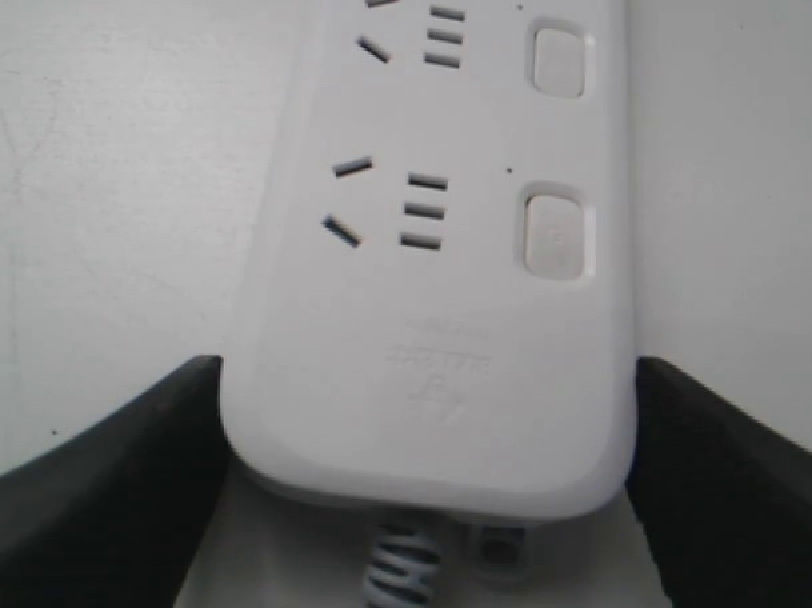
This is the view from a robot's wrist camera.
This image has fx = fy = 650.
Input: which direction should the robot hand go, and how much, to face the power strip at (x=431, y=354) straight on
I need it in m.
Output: left: 0.001 metres and up: 0.025 metres
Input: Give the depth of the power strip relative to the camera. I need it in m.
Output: 0.096 metres
